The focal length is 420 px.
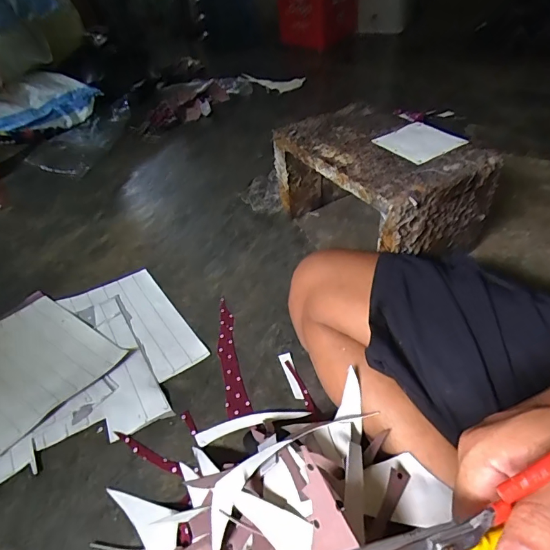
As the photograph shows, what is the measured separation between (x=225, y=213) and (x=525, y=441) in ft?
2.34

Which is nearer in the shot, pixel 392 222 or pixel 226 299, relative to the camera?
pixel 392 222

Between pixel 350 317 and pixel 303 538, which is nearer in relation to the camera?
pixel 303 538

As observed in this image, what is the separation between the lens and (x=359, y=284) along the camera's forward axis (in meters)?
0.46

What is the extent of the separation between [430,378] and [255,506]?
0.611 feet

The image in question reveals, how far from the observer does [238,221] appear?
2.706 feet

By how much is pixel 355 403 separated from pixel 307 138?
0.44 metres

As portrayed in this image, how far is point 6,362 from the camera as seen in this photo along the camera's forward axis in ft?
2.01

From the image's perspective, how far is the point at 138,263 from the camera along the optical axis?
761mm

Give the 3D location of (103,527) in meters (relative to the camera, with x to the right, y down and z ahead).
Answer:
(-0.181, 0.267, 0.441)

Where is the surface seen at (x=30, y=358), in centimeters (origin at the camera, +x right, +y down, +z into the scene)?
(-36.1, 12.3, 61.6)

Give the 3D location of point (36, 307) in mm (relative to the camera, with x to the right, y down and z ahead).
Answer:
(-399, 55, 698)

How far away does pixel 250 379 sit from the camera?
555mm

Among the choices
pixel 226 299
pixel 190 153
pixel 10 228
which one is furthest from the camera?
pixel 190 153

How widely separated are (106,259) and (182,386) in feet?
1.12

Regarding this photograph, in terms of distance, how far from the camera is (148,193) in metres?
0.97

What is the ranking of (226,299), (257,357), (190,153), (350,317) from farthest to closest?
(190,153) → (226,299) → (257,357) → (350,317)

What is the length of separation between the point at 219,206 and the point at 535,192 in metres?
0.63

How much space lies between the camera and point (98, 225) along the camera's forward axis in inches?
33.53

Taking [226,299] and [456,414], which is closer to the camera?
[456,414]

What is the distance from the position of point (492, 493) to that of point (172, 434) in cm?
38.1

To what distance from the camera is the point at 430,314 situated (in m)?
0.41

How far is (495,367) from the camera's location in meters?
0.36
